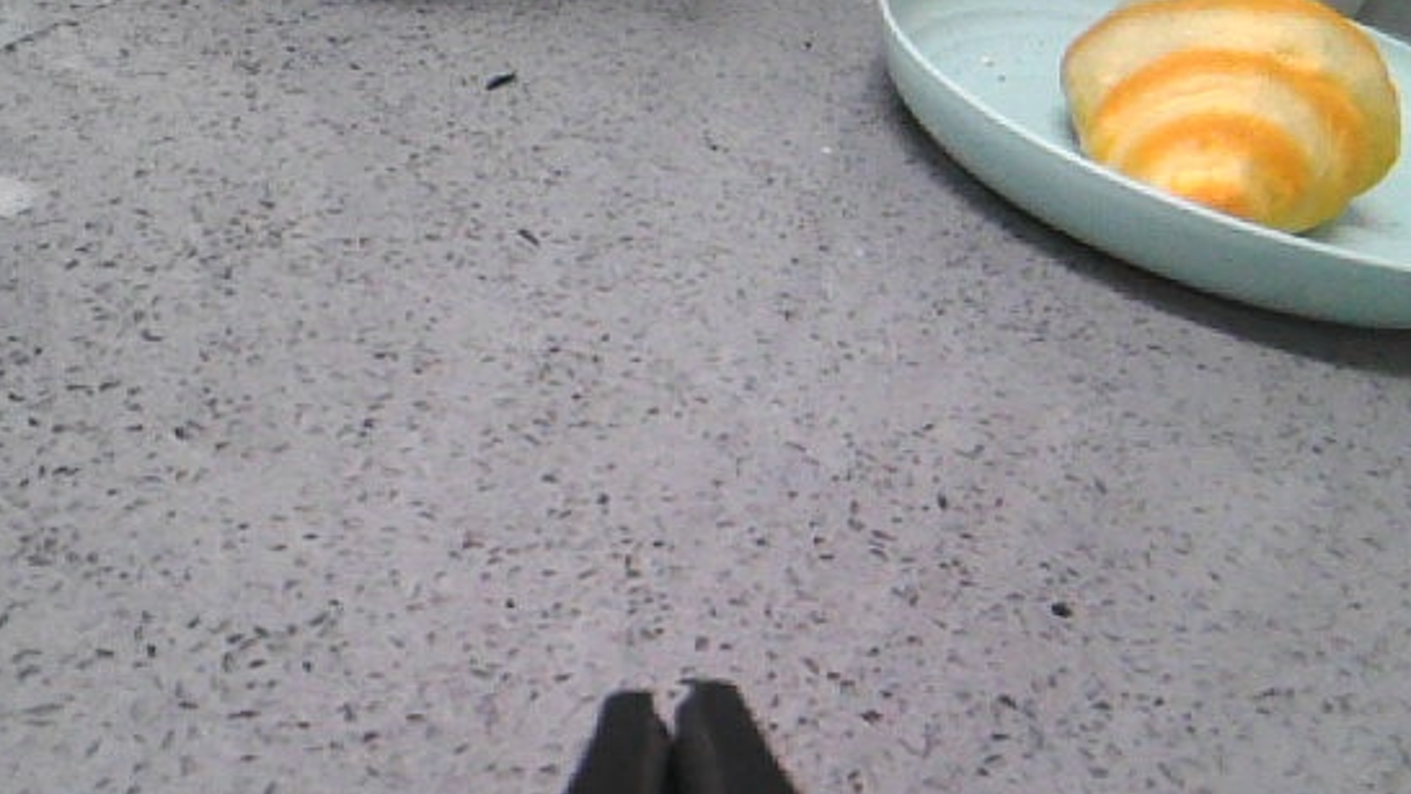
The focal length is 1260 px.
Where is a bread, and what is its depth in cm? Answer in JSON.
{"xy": [1233, 96], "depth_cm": 30.5}
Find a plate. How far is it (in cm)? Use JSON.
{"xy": [980, 14], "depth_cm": 41.4}
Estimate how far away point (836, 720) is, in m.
0.18
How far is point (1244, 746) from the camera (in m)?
0.19
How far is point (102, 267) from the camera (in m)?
0.23
